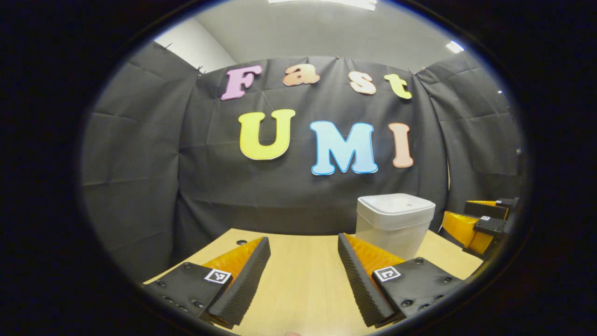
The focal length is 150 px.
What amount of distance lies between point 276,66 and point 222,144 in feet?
2.35

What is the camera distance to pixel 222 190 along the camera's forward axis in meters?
0.79

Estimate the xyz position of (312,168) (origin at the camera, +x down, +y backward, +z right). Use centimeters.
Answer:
(-2.4, -76.0, 7.0)

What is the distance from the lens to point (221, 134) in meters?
0.80

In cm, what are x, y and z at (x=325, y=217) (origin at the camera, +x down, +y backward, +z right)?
(27.3, -75.5, 14.3)

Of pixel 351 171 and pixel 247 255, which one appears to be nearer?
pixel 247 255

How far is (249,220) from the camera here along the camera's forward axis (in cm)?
78.0

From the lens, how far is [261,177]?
77.3cm

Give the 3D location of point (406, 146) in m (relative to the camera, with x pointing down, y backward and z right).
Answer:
(-0.178, -0.716, 0.655)

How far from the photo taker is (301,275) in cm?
41.2

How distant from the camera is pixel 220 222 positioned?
795 millimetres

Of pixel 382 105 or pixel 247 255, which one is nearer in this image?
pixel 247 255

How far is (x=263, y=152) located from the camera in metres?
0.77

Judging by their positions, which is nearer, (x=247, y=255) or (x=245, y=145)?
(x=247, y=255)

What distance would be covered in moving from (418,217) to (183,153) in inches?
50.04

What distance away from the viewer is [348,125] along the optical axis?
0.75 metres

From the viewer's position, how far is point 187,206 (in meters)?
0.80

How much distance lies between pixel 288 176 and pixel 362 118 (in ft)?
1.82

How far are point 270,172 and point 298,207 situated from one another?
0.844 feet

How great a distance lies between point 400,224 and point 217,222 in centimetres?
94.8

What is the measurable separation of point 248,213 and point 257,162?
1.065 ft
